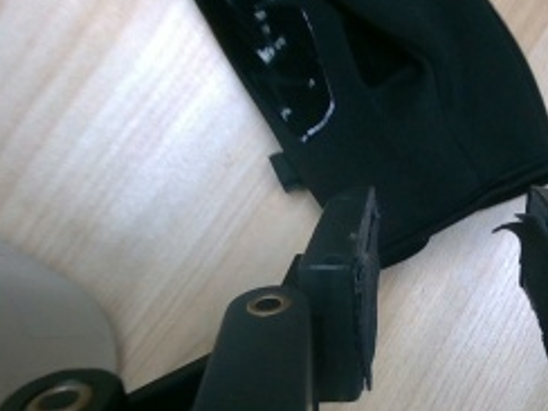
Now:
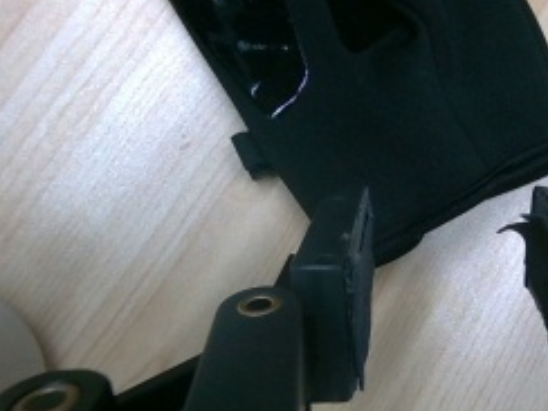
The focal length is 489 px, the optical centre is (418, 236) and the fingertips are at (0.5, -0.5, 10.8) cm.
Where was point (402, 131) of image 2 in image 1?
[411, 151]
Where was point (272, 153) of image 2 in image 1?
[303, 170]
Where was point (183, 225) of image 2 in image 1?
[226, 230]
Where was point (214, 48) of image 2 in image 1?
[256, 83]
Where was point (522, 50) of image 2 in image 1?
[512, 84]
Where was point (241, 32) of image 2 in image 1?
[278, 70]
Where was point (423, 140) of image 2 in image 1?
[428, 158]
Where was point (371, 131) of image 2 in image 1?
[385, 151]
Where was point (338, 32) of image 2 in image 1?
[358, 70]
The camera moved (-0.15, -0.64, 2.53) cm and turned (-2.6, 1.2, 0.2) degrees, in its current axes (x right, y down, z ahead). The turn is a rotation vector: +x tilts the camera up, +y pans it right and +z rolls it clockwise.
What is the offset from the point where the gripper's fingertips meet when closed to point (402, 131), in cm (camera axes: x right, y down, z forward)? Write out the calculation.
In image 1: (411, 151)
Lens distortion: small
With the camera's turn undone = (411, 151) rotated by (2.6, -1.2, -0.2) degrees = (400, 128)
Shift in y = 128 - 131 = -3 px, too small to triangulate
Depth by eye ≈ 13.2 cm
Right of the camera = (x - centre x) × depth / focal length = (402 - 418) × 13.2 / 489 = -0.4 cm
Down from the camera = (y - centre y) × depth / focal length = (131 - 236) × 13.2 / 489 = -2.8 cm
Offset = (right, down, depth) - fingertips = (-0.4, -2.8, 13.2) - (0.5, -0.5, 10.8) = (-0.9, -2.3, 2.4) cm
Between the fingers? no
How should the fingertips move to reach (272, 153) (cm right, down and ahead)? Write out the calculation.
In image 1: (303, 170)
Lens distortion: small
With the camera's turn undone = (303, 170) rotated by (2.6, -1.2, -0.2) degrees = (291, 147)
Shift in x = 291 - 272 = 19 px
Pixels from centre = 291 - 418 = -127 px
Depth = (focal length × move right - pixels from centre × move ahead) / shift = (489 × (-0.15) - (-127) × 2.53) / 19 = (-73.35 - (-321.31)) / 19 = 247.96 / 19 = 13.1 cm
Right of the camera = (x - centre x) × depth / focal length = (272 - 418) × 13.1 / 489 = -3.9 cm
Down from the camera = (y - centre y) × depth / focal length = (153 - 236) × 13.1 / 489 = -2.2 cm
Offset = (right, down, depth) - fingertips = (-3.9, -2.2, 13.1) - (0.5, -0.5, 10.8) = (-4.4, -1.7, 2.3) cm
Between the fingers? no
